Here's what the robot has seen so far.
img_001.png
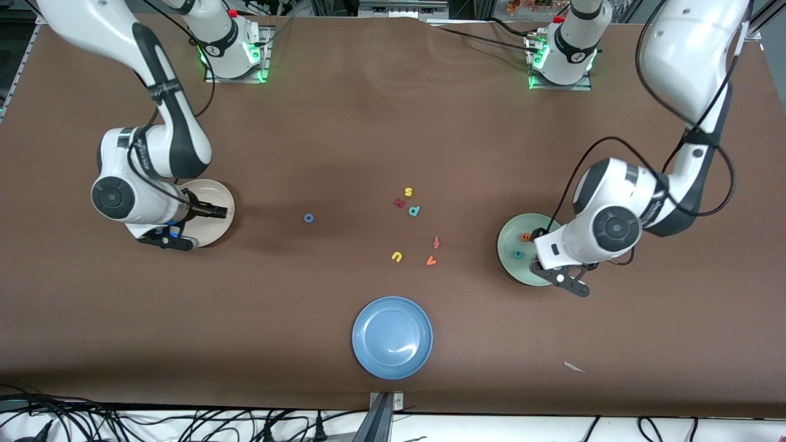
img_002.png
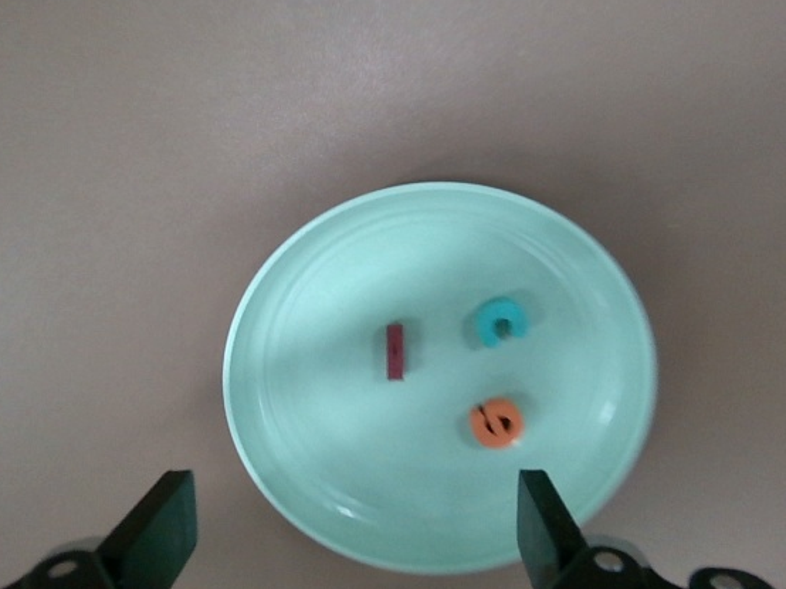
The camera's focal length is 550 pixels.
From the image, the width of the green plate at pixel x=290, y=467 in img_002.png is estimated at 19.5 cm.
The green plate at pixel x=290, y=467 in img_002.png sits 26.9 cm from the camera.
